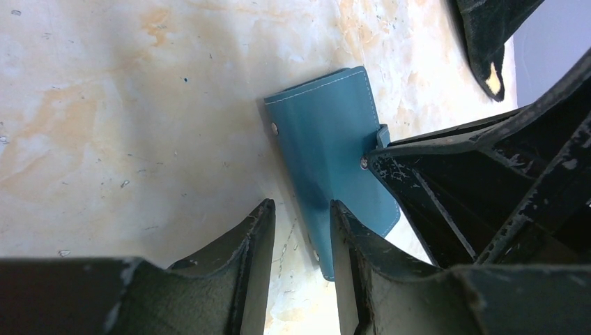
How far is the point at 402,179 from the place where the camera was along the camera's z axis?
145 mm

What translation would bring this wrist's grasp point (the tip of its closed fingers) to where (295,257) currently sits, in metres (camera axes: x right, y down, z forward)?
(-0.003, 0.030, 0.017)

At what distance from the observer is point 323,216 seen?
0.158 metres

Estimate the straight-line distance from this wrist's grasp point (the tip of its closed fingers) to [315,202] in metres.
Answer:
0.010

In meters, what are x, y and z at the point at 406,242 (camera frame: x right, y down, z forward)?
(0.087, 0.061, 0.245)

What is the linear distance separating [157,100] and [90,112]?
0.91 inches

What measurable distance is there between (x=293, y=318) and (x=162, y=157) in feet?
0.364

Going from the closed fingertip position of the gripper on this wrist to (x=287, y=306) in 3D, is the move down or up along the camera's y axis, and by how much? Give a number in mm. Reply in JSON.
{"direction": "down", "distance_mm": 56}

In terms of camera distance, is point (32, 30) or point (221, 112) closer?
point (32, 30)

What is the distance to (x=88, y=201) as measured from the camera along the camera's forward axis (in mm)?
103

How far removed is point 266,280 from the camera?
0.114m

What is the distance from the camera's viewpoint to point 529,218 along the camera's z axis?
8.6 centimetres

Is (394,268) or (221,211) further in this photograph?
(221,211)

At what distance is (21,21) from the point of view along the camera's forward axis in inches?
3.62

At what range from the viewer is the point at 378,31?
21.7cm

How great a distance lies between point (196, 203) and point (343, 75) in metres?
0.100

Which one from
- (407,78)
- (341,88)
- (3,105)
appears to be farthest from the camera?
(407,78)

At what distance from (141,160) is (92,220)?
26 mm

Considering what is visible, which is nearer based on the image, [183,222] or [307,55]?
[183,222]

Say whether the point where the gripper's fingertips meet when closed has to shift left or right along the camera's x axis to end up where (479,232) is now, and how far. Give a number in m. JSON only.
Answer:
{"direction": "right", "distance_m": 0.067}

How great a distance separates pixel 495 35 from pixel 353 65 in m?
0.213

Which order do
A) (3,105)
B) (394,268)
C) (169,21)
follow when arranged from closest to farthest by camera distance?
(394,268) → (3,105) → (169,21)

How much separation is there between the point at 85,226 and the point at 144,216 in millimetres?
19

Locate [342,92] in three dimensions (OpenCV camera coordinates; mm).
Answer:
(22, -40, 161)

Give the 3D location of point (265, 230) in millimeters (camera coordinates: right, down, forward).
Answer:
(-13, 23, 112)

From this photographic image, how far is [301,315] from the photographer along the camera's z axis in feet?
0.555

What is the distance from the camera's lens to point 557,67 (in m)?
0.478
